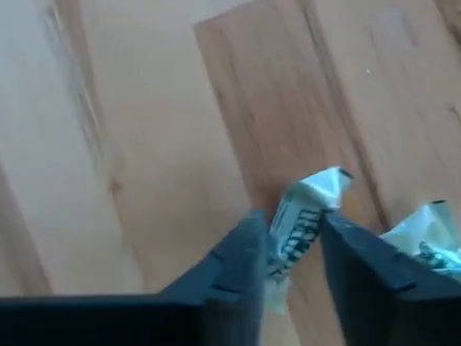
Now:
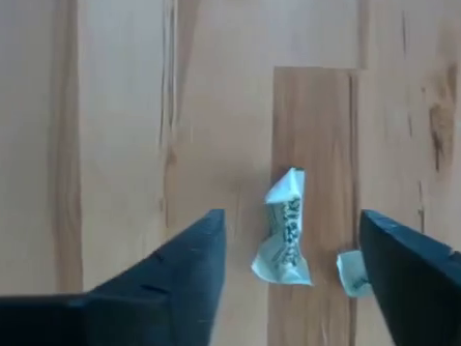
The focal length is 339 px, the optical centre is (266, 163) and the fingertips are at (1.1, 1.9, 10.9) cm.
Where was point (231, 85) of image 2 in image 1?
[149, 70]
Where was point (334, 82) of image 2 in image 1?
[276, 11]
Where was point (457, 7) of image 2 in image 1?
out of view
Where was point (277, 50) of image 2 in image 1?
[188, 3]
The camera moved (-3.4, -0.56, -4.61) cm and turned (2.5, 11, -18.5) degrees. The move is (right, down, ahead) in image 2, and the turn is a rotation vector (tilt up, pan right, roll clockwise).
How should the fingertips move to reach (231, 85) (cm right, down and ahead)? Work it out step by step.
Same point in image 1: (149, 70)
Lens distortion: small
Corrected for the turn = (149, 70) rotated by (-2.5, -11, 18.5) degrees = (111, 34)
Disparity in x = 111 − 231 = -120 px
Pixels from centre = 111 − 266 = -155 px
Depth = (focal length × move right − pixels from centre × move ahead) ÷ disparity = (339 × (-3.4) − (-155) × (-4.61)) ÷ (-120) = (-1152.6 − 714.55) ÷ (-120) = -1867.15 ÷ (-120) = 15.6 cm
Right of the camera = (x − centre x) × depth ÷ focal length = (231 − 266) × 15.6 ÷ 339 = -1.6 cm
Down from the camera = (y − centre y) × depth ÷ focal length = (85 − 163) × 15.6 ÷ 339 = -3.6 cm
From the fingertips = (right, down, depth) − fingertips = (-1.6, -3.6, 15.6) − (1.1, 1.9, 10.9) = (-2.7, -5.5, 4.7) cm
Would closing now pinch that exact spot? no
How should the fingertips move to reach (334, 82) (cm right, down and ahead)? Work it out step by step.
Same point in image 1: (276, 11)
Lens distortion: small
Corrected for the turn = (276, 11) rotated by (-2.5, -11, 18.5) degrees = (257, 29)
Disparity in x = 257 − 334 = -77 px
Pixels from centre = 257 − 266 = -9 px
Depth = (focal length × move right − pixels from centre × move ahead) ÷ disparity = (339 × (-3.4) − (-9) × (-4.61)) ÷ (-77) = (-1152.6 − 41.49) ÷ (-77) = -1194.09 ÷ (-77) = 15.5 cm
Right of the camera = (x − centre x) × depth ÷ focal length = (334 − 266) × 15.5 ÷ 339 = 3.1 cm
Down from the camera = (y − centre y) × depth ÷ focal length = (82 − 163) × 15.5 ÷ 339 = -3.7 cm
From the fingertips = (right, down, depth) − fingertips = (3.1, -3.7, 15.5) − (1.1, 1.9, 10.9) = (2.0, -5.6, 4.6) cm
Would closing now pinch that exact spot? no
